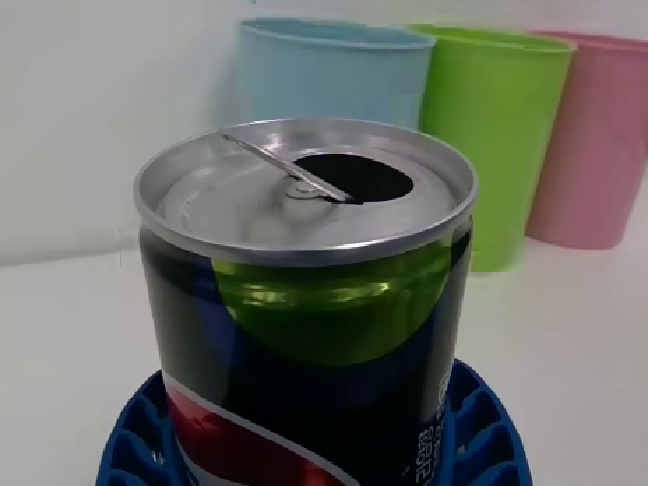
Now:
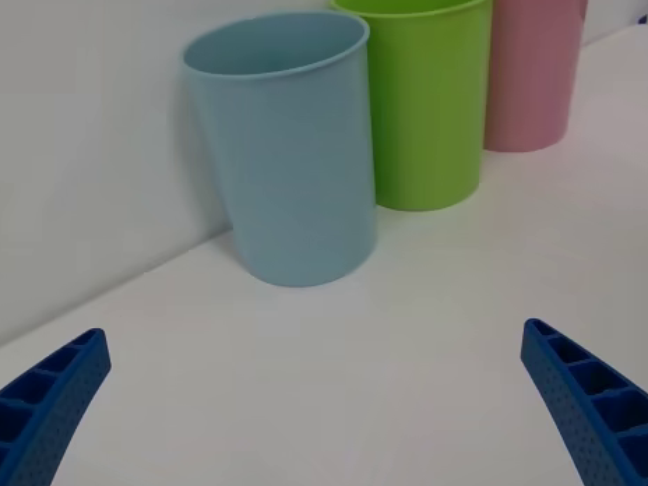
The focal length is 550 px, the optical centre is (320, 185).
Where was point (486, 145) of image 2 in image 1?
[529, 231]
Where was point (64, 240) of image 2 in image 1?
[60, 180]
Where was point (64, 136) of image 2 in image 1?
[98, 69]
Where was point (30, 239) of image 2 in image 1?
[25, 165]
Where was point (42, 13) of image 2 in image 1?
out of view
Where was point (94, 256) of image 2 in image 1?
[84, 209]
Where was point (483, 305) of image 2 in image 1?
[492, 377]
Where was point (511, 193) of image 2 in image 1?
[548, 281]
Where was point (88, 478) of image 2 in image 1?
out of view
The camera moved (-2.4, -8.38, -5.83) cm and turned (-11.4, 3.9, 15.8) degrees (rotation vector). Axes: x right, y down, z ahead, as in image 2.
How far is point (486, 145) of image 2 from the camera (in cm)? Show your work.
In image 1: (529, 231)
Lens distortion: small
Without the rotation = (529, 231) rotated by (11.4, -3.9, -15.8) degrees = (480, 70)
Disparity in y = 70 − 145 = -75 px
Pixels from centre = 70 − 185 = -115 px
Depth = (focal length × move down − pixels from centre × move ahead) ÷ disparity = (550 × (-8.38) − (-115) × (-5.83)) ÷ (-75) = (-4609 − 670.45) ÷ (-75) = -5279.45 ÷ (-75) = 70.4 cm
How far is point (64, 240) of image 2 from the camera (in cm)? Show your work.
In image 1: (60, 180)
Lens distortion: small
Without the rotation = (60, 180) rotated by (11.4, -3.9, -15.8) degrees = (4, 149)
Disparity in y = 149 − 240 = -91 px
Pixels from centre = 149 − 185 = -36 px
Depth = (focal length × move down − pixels from centre × move ahead) ÷ disparity = (550 × (-8.38) − (-36) × (-5.83)) ÷ (-91) = (-4609 − 209.88) ÷ (-91) = -4818.88 ÷ (-91) = 53.0 cm
